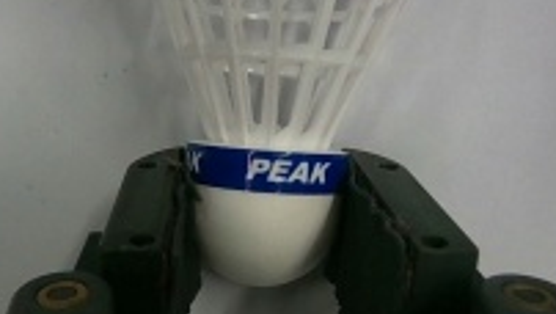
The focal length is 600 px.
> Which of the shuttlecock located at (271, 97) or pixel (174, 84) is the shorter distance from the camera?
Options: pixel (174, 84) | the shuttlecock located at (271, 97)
the shuttlecock located at (271, 97)
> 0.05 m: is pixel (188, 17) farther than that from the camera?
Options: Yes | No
Yes
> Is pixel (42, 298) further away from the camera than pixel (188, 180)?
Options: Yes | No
No
